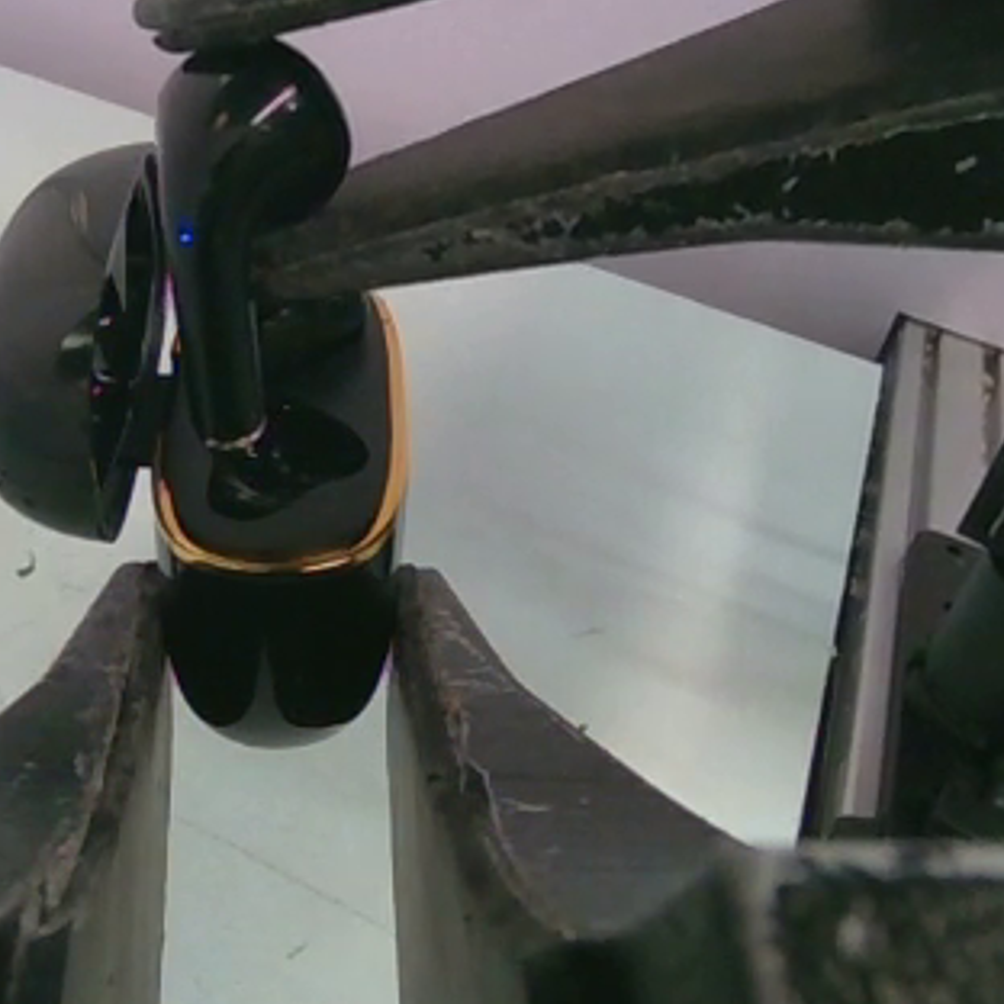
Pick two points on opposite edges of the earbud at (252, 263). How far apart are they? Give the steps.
Actual size: about 3.3 cm
Opposite edges: (252, 46), (252, 445)
Apparent size = 445 - 46 = 399 px
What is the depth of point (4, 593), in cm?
43.9
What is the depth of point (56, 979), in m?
0.065
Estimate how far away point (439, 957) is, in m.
0.087
